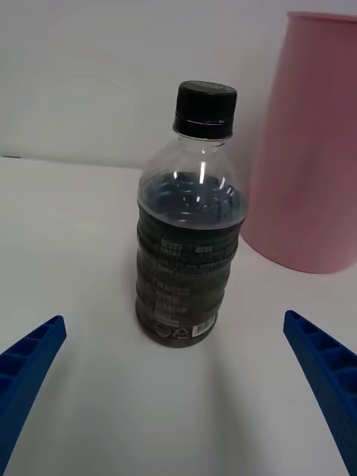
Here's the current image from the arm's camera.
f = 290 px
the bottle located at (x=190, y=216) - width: 6.4cm.
